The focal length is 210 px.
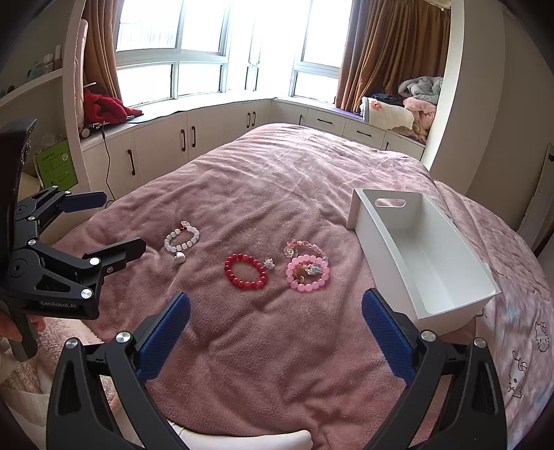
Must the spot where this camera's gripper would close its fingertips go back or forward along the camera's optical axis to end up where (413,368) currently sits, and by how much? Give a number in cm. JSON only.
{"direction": "back", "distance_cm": 7.2}

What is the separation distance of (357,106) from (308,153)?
5.286 feet

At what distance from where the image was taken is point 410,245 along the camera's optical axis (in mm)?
409

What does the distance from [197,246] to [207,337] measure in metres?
0.166

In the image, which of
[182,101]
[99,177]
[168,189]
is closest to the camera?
[168,189]

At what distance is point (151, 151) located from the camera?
0.868 meters

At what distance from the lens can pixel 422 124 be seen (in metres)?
1.348

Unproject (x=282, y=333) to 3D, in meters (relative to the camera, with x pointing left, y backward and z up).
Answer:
(-0.007, -0.262, -0.139)

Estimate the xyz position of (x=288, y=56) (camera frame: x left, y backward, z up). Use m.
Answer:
(-0.142, -1.903, 2.072)

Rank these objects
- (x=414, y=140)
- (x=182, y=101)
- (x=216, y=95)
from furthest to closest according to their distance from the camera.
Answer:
(x=216, y=95) > (x=414, y=140) > (x=182, y=101)

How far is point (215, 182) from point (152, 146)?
2.112 ft

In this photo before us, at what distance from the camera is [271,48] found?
1.905 meters

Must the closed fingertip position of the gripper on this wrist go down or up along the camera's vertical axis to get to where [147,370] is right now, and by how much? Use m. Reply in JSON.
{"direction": "down", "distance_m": 0.021}

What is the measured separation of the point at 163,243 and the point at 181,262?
6.3cm

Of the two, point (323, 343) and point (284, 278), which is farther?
point (284, 278)

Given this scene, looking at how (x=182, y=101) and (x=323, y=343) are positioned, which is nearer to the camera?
(x=323, y=343)

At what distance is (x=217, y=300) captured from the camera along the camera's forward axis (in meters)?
0.288

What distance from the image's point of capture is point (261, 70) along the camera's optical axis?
84.02 inches

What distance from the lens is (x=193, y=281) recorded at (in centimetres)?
30.1

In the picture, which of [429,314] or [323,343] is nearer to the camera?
[429,314]

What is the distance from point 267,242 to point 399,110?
1.722 metres

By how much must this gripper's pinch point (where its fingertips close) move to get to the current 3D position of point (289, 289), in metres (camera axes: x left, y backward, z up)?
(-0.019, -0.191, -0.055)

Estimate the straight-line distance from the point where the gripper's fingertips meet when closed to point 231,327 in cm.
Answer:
17.6

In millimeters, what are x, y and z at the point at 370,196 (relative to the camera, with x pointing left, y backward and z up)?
(-194, -406, 70)

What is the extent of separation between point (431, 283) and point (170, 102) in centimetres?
174.8

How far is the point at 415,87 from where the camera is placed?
1.255 metres

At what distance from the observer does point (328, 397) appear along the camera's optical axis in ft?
0.655
